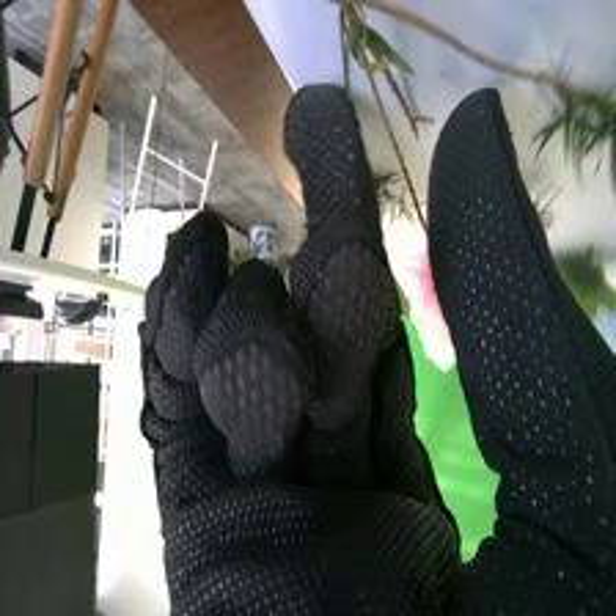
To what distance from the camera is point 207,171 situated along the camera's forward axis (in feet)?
8.048

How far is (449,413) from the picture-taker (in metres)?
1.234

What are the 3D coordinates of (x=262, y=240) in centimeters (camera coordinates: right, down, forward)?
(-51.3, -38.9, 329.3)

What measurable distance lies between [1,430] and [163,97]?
5.302 ft

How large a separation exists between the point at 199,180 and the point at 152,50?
92.0 cm

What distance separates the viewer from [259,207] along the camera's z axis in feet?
9.584

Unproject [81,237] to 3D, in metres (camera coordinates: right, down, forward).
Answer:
(-1.400, -0.233, 1.874)

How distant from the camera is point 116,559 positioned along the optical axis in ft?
9.713

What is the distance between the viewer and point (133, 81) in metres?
1.788

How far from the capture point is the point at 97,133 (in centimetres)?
194.7

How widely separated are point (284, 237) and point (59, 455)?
112.09 inches

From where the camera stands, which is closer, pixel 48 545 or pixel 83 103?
pixel 48 545

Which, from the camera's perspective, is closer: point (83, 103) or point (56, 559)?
point (56, 559)

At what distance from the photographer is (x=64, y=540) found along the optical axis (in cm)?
57.7

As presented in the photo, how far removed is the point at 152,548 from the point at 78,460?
2.710 meters

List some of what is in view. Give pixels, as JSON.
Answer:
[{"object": "pink flower", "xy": [435, 328]}, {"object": "leafy sprig", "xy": [587, 122]}]

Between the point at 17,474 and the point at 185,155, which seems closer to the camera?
the point at 17,474

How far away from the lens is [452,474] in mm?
1218
